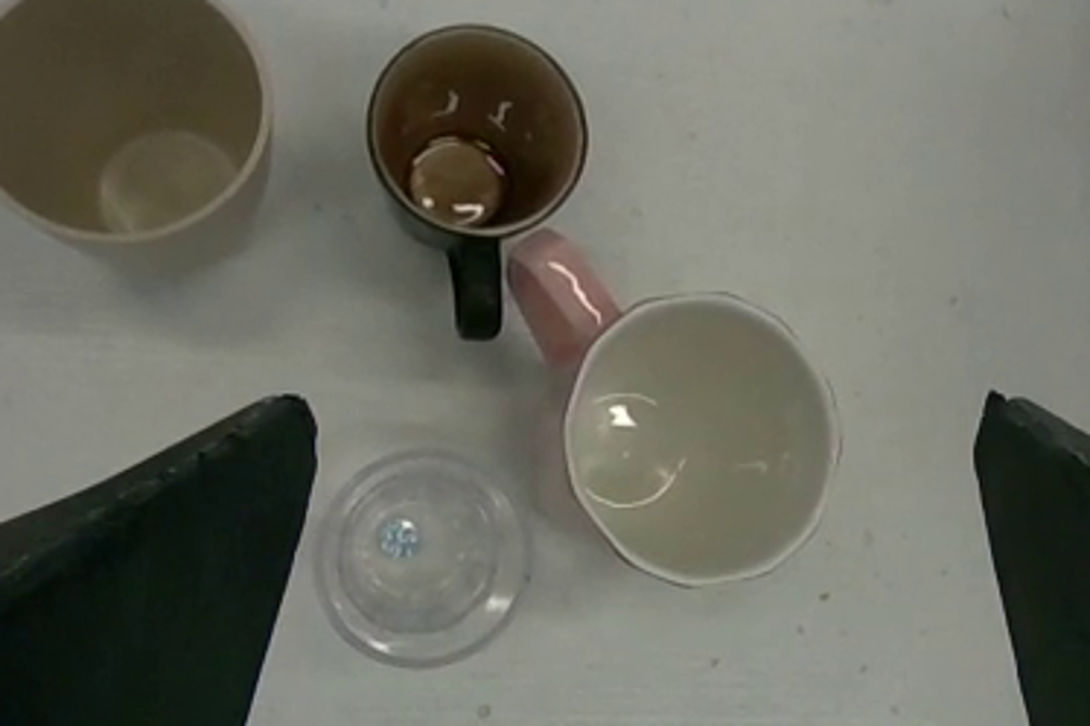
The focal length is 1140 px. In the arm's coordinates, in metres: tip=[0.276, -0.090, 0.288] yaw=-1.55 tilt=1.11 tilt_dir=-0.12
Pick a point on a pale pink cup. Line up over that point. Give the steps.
Pale pink cup: at (700, 430)
Spot straight below the gripper: (449, 534)
Offset right in the picture ~ 0.072 m
Offset up in the picture ~ 0.033 m
Picture right, in the arm's axes = (cos(yaw), sin(yaw)) = (cos(-1.55), sin(-1.55)) = (0.021, -1.000)
Picture up, in the arm's axes = (-sin(yaw), cos(yaw)) = (1.000, 0.021)
Move = offset right * picture right + offset up * picture up = 0.072 * (0.021, -1.000) + 0.033 * (1.000, 0.021) = (0.035, -0.071) m
New position = tip + move = (0.276, -0.090) + (0.035, -0.071) = (0.311, -0.161) m
Distance to move = sqrt(0.035**2 + (-0.071)**2) = 0.079 m
Lined up to begin with (within 0.02 m)? 0.079 >= 0.02, so no
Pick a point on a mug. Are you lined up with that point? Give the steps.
Mug: at (476, 115)
Spot straight below the gripper: (449, 534)
Offset right in the picture ~ -0.001 m
Offset up in the picture ~ 0.145 m
Picture right, in the arm's axes = (cos(yaw), sin(yaw)) = (cos(-1.55), sin(-1.55)) = (0.021, -1.000)
Picture up, in the arm's axes = (-sin(yaw), cos(yaw)) = (1.000, 0.021)
Move = offset right * picture right + offset up * picture up = -0.001 * (0.021, -1.000) + 0.145 * (1.000, 0.021) = (0.145, 0.004) m
New position = tip + move = (0.276, -0.090) + (0.145, 0.004) = (0.421, -0.086) m
Distance to move = sqrt(0.145**2 + 0.004**2) = 0.145 m
Lined up (within 0.02 m)? 0.145 >= 0.02, so no
